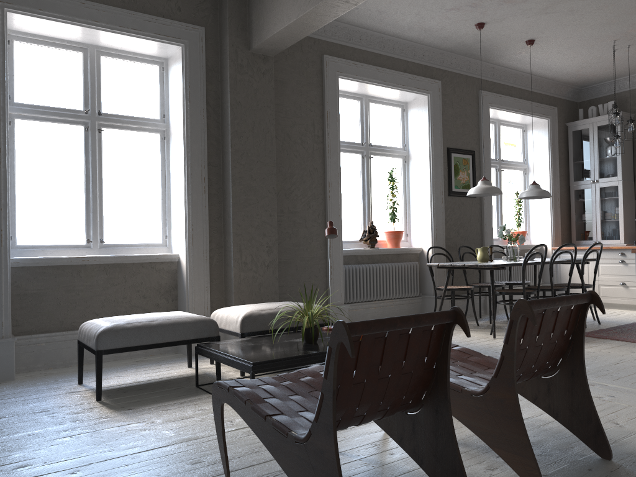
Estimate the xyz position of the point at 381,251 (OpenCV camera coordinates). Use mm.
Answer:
(462, 157, 6470)

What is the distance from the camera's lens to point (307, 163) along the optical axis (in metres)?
5.70

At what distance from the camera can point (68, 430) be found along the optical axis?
289 centimetres

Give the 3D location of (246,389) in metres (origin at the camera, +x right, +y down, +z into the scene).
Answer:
(-0.38, 0.60, 2.21)

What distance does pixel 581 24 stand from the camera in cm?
601

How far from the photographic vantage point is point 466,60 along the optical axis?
7.05 m

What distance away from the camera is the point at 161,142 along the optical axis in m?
5.21

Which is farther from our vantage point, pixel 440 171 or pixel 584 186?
pixel 584 186

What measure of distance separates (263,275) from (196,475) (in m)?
2.95

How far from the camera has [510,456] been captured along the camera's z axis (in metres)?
2.14

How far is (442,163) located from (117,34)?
154 inches

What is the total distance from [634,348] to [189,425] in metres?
3.80

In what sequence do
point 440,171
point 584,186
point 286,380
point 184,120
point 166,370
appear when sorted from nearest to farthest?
point 286,380, point 166,370, point 184,120, point 440,171, point 584,186

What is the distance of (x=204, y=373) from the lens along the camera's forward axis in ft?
13.6

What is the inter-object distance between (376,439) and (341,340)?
1.26 meters

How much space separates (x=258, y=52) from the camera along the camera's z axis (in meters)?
5.16

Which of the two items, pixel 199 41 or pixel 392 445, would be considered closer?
pixel 392 445

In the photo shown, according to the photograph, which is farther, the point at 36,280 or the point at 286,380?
the point at 36,280

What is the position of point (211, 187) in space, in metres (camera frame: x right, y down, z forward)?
(-1.20, -0.47, 5.08)

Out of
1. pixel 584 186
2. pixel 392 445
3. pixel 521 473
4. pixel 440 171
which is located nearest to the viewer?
pixel 521 473

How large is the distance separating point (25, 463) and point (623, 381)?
3469mm

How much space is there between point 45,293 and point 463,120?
205 inches

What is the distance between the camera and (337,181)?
232 inches
